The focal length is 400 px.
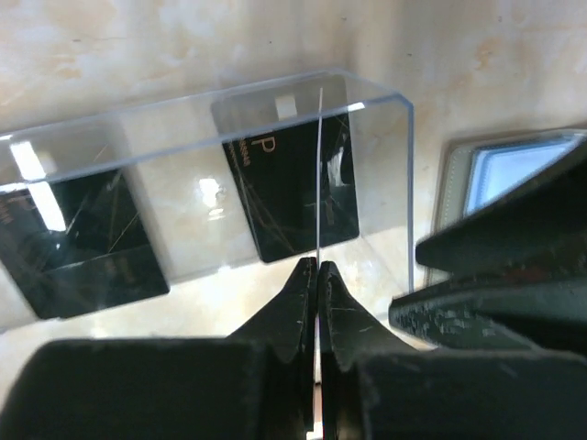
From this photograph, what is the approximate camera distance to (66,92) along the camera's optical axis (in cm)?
15.7

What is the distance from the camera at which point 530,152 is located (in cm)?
21.0

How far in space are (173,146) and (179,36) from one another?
4.5 cm

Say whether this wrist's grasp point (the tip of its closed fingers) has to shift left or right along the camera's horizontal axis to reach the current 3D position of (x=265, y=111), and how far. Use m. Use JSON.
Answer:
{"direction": "left", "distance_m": 0.021}

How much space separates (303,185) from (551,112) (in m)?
0.148

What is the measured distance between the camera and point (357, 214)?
21.1 centimetres

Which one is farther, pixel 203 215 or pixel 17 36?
pixel 203 215

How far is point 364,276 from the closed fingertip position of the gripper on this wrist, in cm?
9.9

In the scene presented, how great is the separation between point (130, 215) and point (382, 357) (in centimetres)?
17.2

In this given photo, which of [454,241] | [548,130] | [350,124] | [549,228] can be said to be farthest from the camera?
[548,130]

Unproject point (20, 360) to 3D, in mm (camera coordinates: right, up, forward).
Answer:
(-141, -73, 212)

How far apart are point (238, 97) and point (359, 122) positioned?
5.9cm

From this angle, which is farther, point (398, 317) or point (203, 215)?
point (203, 215)

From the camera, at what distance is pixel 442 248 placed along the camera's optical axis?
0.513 ft

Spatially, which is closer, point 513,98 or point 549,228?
point 549,228

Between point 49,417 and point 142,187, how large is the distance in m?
0.162

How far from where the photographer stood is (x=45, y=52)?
0.150 meters

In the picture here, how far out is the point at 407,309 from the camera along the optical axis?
13.5 cm

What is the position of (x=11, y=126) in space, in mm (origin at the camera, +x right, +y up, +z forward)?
(-109, 36, 159)

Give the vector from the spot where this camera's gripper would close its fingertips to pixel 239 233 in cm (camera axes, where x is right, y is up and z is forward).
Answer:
(-3.6, 1.3, 5.6)

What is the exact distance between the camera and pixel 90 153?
0.170 m

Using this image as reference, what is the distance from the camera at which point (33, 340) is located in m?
0.209

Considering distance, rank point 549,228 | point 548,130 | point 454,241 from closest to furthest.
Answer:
point 549,228 < point 454,241 < point 548,130

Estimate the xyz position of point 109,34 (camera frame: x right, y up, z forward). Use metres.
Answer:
(-0.068, 0.069, 0.151)

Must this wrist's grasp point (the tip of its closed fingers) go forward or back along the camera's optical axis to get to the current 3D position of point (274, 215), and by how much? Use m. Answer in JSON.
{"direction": "forward", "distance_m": 0.050}

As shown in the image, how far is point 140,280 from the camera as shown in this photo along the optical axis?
7.90 inches

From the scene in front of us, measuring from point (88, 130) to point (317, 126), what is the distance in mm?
96
